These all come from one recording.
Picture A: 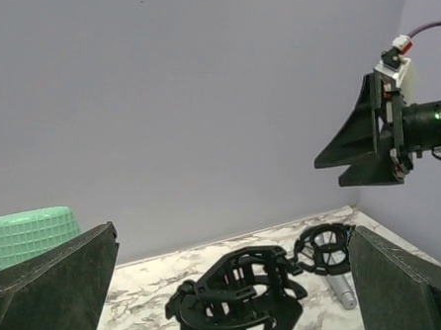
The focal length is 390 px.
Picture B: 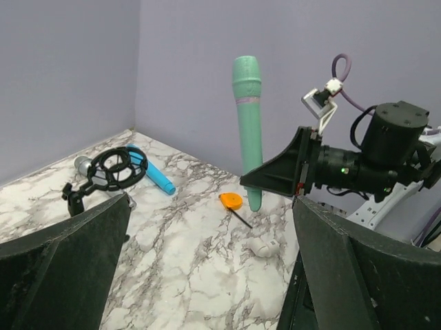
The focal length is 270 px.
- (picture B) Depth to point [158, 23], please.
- About 0.845 metres.
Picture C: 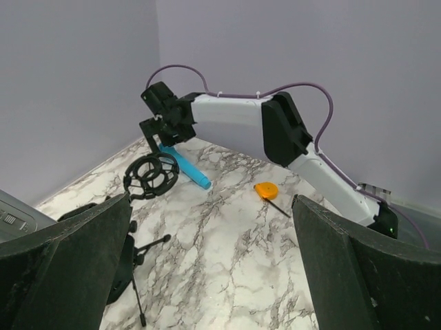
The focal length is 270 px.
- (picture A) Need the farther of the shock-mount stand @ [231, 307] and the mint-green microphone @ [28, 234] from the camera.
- The shock-mount stand.
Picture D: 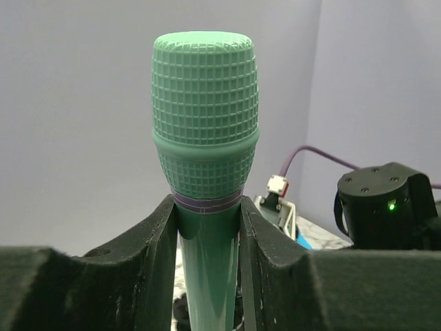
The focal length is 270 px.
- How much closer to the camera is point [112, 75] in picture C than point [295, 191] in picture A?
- 0.192 metres.
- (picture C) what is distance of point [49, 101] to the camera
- About 0.633 metres.
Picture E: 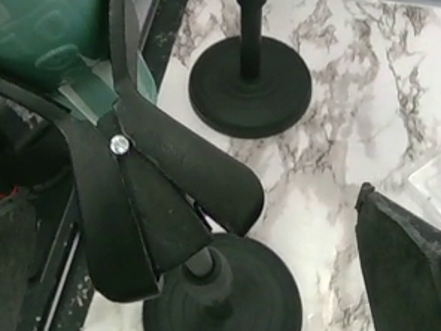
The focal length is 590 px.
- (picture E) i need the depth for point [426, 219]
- About 0.455 metres.
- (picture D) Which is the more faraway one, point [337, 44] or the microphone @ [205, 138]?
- Point [337, 44].
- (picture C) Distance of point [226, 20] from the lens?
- About 0.761 metres.
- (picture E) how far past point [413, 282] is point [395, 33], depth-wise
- About 0.448 metres.
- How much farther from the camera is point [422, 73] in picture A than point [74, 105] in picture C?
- 0.182 metres.
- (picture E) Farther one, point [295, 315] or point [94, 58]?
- Point [295, 315].
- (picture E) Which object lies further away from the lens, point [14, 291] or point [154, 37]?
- Point [154, 37].
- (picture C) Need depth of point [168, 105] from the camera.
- About 0.651 metres.
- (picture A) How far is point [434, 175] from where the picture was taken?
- About 0.885 metres.
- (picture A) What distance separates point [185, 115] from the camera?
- About 0.747 metres.
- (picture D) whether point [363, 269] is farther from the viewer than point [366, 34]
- Nope.
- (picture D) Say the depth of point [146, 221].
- About 0.104 metres.
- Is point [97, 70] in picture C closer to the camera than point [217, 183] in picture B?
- Yep.
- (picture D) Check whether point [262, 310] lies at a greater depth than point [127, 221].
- Nope.
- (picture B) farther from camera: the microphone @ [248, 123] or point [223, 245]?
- Point [223, 245].
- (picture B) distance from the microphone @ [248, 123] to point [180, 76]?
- About 0.577 metres.
